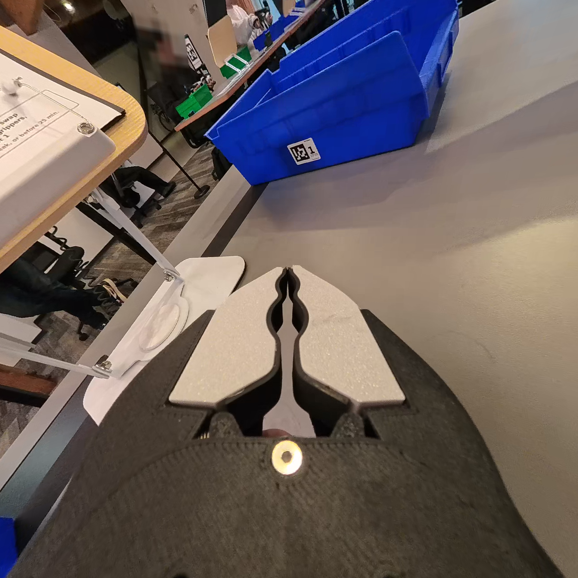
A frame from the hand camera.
does the bench seen at <438, 281> sit closer to the lens than the spot at <454, 76> does
Write 1 for yes and 0 for no. 1
What's the distance to the spot at <94, 312> from the camera position, in meters? 1.931
Please report the distance between the lens and the spot at <70, 470>. Give it in meters. 0.241
What's the distance to the spot at <433, 2> from the camera position, in meters? 0.300
between the spot at <191, 396> and the spot at <465, 143> which is further from camera spot at <465, 143>
In this picture, how far from the camera is the spot at <129, 515>, in meters? 0.041
